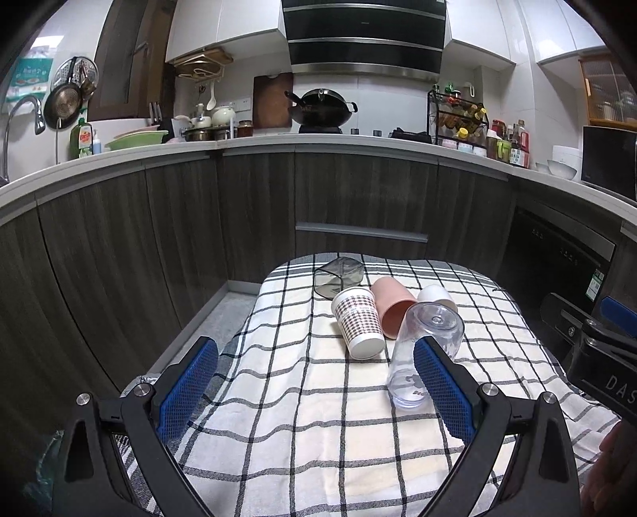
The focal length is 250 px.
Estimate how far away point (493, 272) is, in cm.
97.8
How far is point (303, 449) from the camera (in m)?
0.205
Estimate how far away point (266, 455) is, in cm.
18.8
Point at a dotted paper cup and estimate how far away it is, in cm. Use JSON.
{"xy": [358, 322], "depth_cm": 32.7}
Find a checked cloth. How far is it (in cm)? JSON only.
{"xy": [303, 418], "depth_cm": 24.5}
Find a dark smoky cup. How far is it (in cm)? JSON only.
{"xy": [339, 276], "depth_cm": 50.4}
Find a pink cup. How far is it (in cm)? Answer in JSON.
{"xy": [392, 304], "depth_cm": 34.6}
